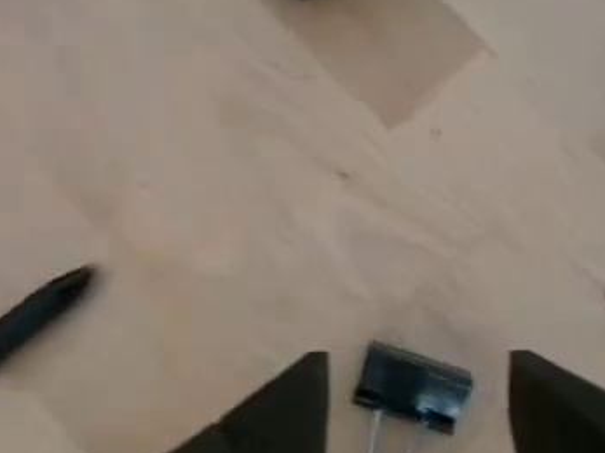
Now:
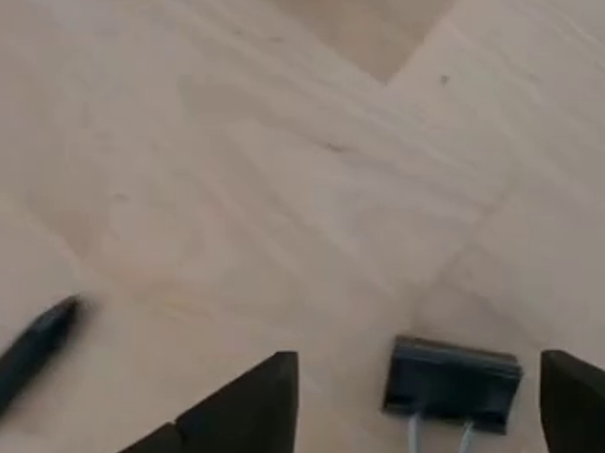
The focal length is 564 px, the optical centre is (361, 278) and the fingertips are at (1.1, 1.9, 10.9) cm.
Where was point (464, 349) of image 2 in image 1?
[427, 359]
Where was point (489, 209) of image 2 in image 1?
[464, 248]
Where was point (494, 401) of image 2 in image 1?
[446, 406]
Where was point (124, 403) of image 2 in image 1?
[119, 367]
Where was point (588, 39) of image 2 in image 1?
[559, 125]
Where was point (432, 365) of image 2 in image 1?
[401, 369]
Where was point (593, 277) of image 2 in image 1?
[538, 315]
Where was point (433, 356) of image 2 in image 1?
[401, 361]
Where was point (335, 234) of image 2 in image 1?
[330, 247]
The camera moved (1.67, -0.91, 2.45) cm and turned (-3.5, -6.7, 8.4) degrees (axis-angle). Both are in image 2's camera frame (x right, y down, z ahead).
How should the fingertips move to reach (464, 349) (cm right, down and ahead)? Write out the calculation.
In image 1: (427, 359)
Lens distortion: small
Corrected for the turn = (427, 359) rotated by (3.5, 6.7, -8.4) degrees = (503, 310)
Parallax in x = 503 − 464 = 39 px
Pixels from centre = 503 − 361 = 142 px
Depth = (focal length × move right − pixels from centre × move ahead) ÷ parallax = (564 × 1.67 − 142 × 2.45) ÷ 39 = (941.88 − 347.9) ÷ 39 = 593.98 ÷ 39 = 15.2 cm
Right of the camera = (x − centre x) × depth ÷ focal length = (464 − 361) × 15.2 ÷ 564 = 2.8 cm
Down from the camera = (y − centre y) × depth ÷ focal length = (349 − 278) × 15.2 ÷ 564 = 1.9 cm
From the fingertips = (right, down, depth) − fingertips = (2.8, 1.9, 15.2) − (1.1, 1.9, 10.9) = (1.7, 0.0, 4.3) cm
Would closing now pinch that exact spot? no
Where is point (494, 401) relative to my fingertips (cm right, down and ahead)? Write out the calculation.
In image 1: (446, 406)
Lens distortion: small
Corrected for the turn = (446, 406) rotated by (3.5, 6.7, -8.4) degrees = (529, 354)
Parallax in y = 354 − 401 = -47 px
Pixels from centre = 354 − 278 = 76 px
Depth = (focal length × move down − pixels from centre × move ahead) ÷ parallax = (564 × (-0.91) − 76 × 2.45) ÷ (-47) = (-513.24 − 186.2) ÷ (-47) = -699.44 ÷ (-47) = 14.9 cm
Right of the camera = (x − centre x) × depth ÷ focal length = (494 − 361) × 14.9 ÷ 564 = 3.5 cm
Down from the camera = (y − centre y) × depth ÷ focal length = (401 − 278) × 14.9 ÷ 564 = 3.2 cm
From the fingertips = (right, down, depth) − fingertips = (3.5, 3.2, 14.9) − (1.1, 1.9, 10.9) = (2.4, 1.3, 4.0) cm
Would closing now pinch that exact spot? no
